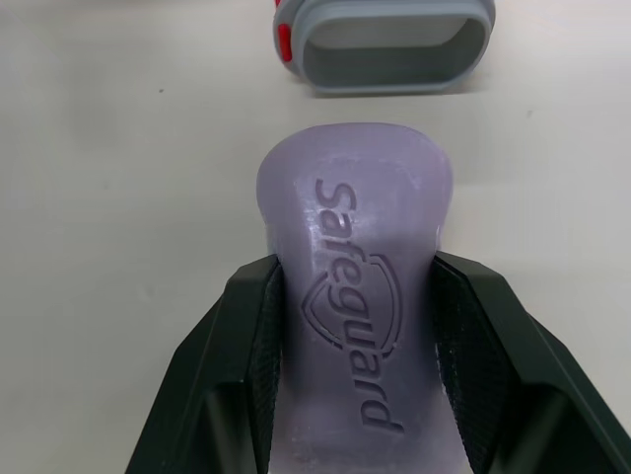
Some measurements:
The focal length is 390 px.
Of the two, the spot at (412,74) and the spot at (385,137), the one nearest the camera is the spot at (385,137).
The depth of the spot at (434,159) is 96 mm.
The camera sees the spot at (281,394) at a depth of 84 mm.
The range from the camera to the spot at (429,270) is 87 mm.
